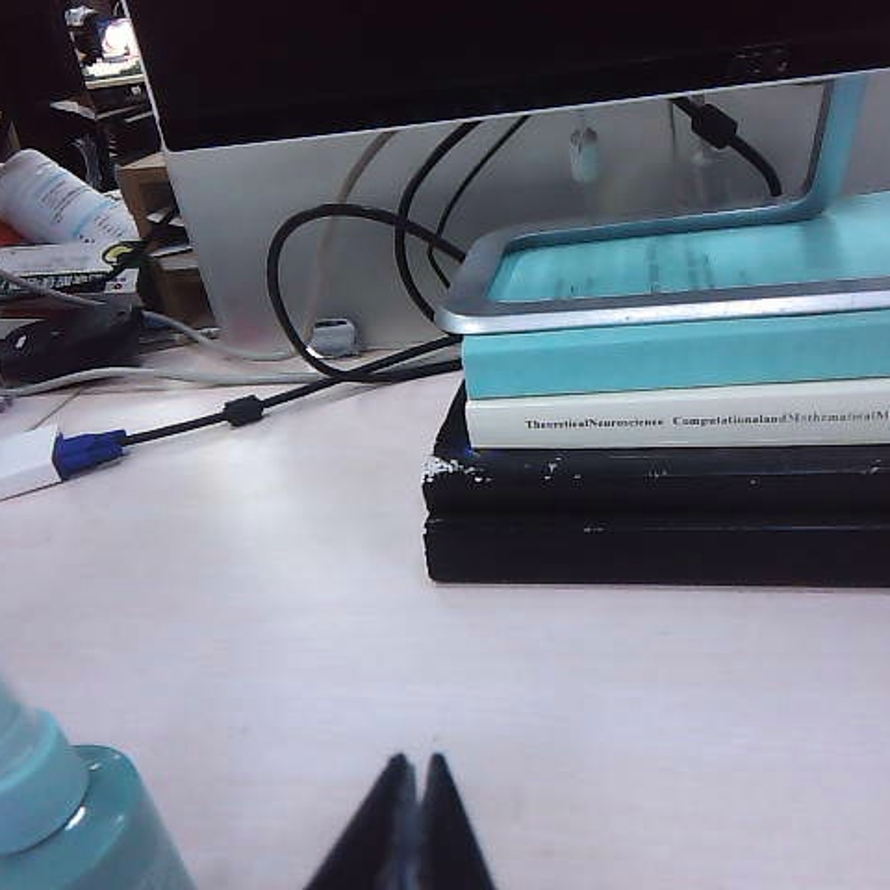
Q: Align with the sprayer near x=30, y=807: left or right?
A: Left.
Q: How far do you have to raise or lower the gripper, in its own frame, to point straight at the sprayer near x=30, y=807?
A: 2.9 inches down.
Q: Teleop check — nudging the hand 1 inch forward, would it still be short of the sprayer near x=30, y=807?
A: Yes.
